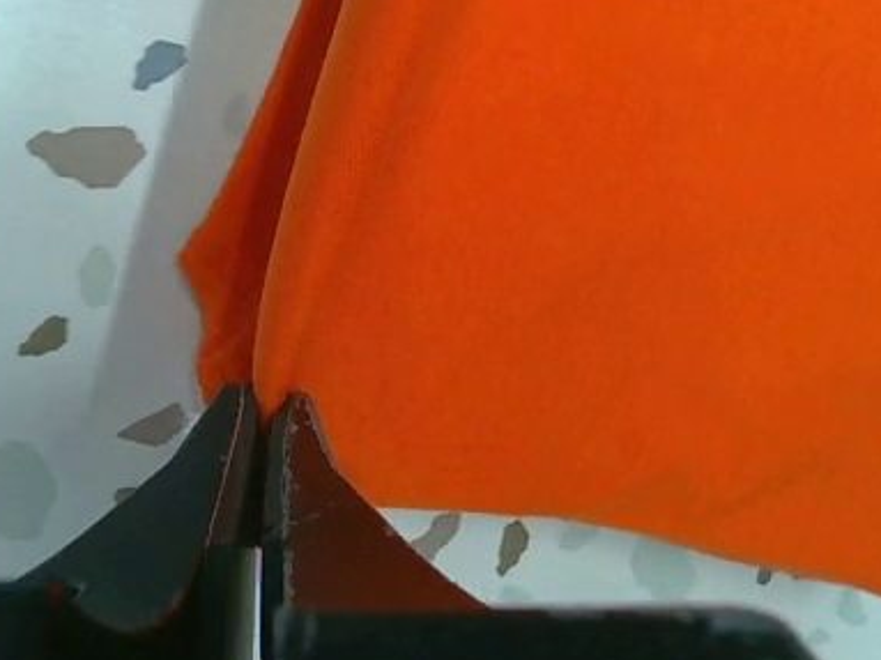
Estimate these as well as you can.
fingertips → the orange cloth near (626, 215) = 9.5 cm
